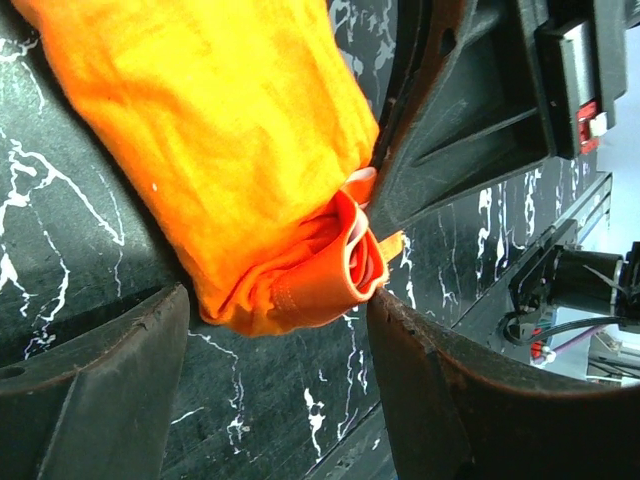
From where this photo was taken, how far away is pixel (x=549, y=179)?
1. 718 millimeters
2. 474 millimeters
2. 474 millimeters
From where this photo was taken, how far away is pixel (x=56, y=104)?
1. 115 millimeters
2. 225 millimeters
1. 115 millimeters
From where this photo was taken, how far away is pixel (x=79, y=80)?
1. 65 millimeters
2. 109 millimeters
2. 109 millimeters
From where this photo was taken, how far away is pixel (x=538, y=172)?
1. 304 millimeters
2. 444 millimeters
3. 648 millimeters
2. 444 millimeters
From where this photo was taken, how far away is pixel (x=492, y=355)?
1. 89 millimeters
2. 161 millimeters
1. 89 millimeters
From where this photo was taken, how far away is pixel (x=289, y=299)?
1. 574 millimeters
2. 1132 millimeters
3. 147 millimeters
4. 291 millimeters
3. 147 millimeters
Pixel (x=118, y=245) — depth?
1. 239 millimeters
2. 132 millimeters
2. 132 millimeters
